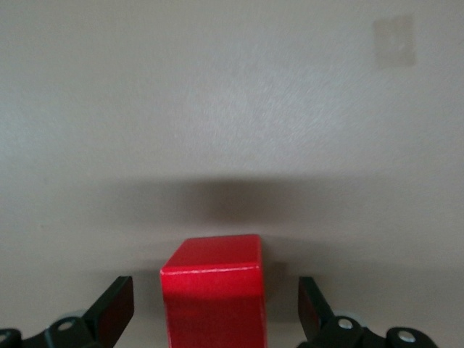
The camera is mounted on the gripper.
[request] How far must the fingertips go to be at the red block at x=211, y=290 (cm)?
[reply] 3.8 centimetres
